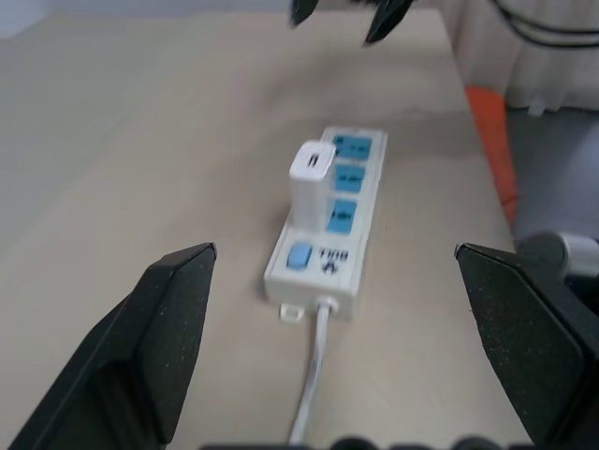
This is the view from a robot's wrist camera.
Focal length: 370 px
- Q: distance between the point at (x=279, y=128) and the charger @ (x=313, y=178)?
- 16.8 cm
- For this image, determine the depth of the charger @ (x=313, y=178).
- 18.4 cm
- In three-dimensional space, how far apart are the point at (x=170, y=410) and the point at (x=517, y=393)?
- 7.0 cm
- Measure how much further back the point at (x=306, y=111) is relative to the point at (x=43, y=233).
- 8.8 cm
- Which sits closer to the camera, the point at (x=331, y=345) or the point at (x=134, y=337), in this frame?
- the point at (x=134, y=337)
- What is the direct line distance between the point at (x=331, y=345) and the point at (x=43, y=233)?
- 22.4 cm
